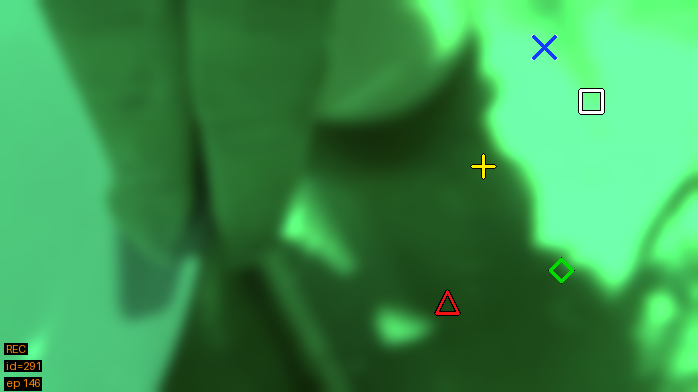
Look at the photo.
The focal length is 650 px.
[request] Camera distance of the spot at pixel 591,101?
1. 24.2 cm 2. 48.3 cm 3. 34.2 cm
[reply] 3
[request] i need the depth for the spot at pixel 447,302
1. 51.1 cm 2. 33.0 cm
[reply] 2
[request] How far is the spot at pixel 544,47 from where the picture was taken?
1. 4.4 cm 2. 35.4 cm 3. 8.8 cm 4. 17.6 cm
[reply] 2
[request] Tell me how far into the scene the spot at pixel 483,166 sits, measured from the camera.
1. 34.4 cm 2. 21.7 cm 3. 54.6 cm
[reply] 1
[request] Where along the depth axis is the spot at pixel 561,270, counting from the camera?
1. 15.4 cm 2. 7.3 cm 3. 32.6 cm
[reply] 3
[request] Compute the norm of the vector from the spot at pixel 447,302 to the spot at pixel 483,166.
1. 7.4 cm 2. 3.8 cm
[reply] 1
